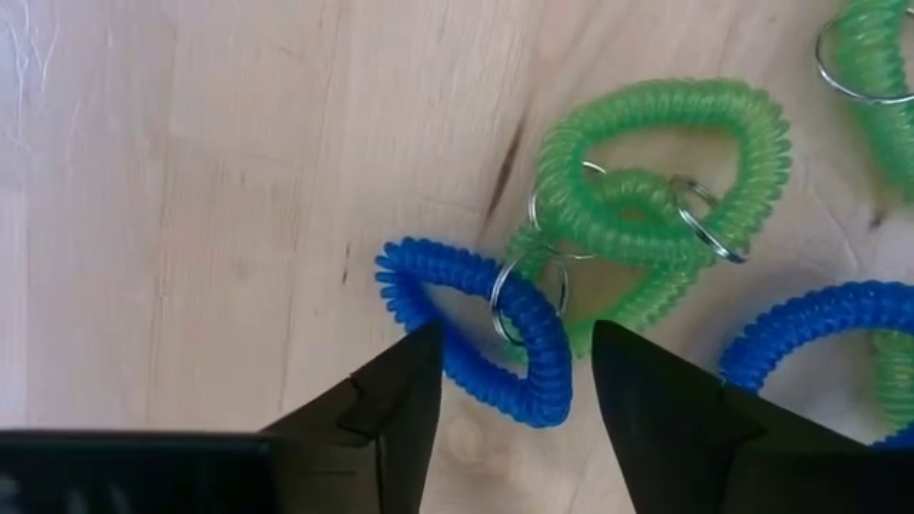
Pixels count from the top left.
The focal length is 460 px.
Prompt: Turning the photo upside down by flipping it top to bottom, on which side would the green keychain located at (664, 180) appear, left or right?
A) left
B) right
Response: B

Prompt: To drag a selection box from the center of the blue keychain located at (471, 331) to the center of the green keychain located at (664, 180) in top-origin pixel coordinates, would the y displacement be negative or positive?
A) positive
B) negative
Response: B

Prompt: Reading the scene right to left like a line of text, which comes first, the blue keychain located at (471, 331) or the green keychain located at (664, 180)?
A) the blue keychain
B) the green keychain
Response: B

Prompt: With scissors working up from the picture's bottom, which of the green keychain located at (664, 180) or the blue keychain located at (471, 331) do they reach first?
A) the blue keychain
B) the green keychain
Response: A

